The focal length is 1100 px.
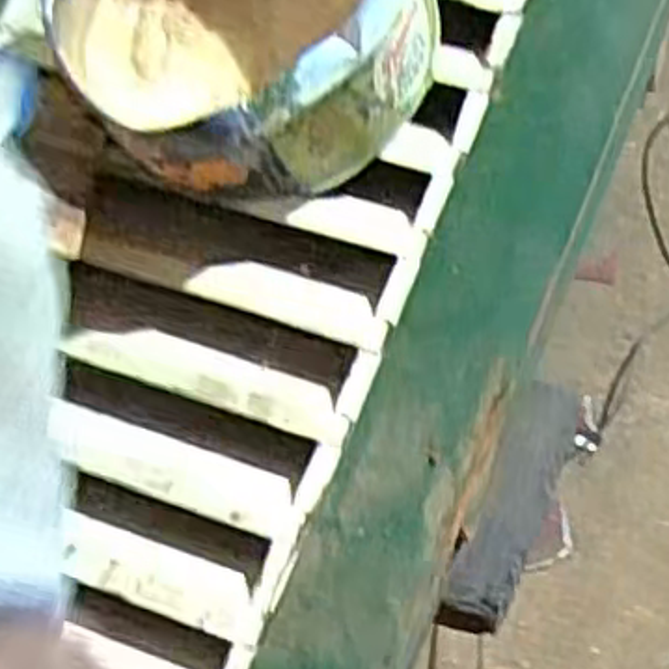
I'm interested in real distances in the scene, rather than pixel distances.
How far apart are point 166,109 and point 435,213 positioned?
0.123 metres

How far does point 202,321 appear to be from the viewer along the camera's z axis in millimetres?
465

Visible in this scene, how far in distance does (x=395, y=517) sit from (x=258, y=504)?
0.055 metres

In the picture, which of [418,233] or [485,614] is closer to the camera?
[418,233]

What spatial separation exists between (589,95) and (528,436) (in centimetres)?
24.2

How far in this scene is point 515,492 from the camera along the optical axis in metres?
0.637

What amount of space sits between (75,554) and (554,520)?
943mm

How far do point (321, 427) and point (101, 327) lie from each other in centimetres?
10.5

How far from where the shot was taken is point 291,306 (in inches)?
17.85

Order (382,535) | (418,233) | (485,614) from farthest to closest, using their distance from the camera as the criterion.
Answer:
(485,614) → (418,233) → (382,535)

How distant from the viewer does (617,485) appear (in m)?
1.306

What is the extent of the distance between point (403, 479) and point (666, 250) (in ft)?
3.485

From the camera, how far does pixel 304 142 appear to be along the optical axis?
435 millimetres

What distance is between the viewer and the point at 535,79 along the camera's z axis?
46.6 centimetres

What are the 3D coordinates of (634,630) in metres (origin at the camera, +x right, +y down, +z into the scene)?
(0.351, 0.346, 1.235)

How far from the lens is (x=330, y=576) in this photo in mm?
400

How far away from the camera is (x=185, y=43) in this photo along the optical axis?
1.631ft

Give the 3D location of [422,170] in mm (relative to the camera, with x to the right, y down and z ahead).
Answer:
(37, -66, 463)

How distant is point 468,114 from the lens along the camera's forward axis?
1.531ft

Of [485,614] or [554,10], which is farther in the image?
[485,614]

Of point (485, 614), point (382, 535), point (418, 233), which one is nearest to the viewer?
point (382, 535)

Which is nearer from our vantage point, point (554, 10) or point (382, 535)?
point (382, 535)

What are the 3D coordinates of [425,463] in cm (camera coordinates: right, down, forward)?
(3.4, 4.8, 41.1)
